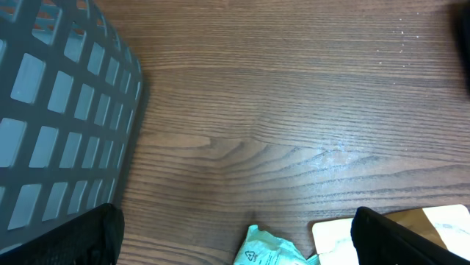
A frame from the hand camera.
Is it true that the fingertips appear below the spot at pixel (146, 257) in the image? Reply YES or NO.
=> NO
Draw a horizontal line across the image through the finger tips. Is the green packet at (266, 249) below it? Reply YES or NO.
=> YES
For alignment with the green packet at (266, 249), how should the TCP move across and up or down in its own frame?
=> right 3.1 cm and down 13.3 cm
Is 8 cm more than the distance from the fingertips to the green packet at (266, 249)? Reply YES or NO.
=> NO
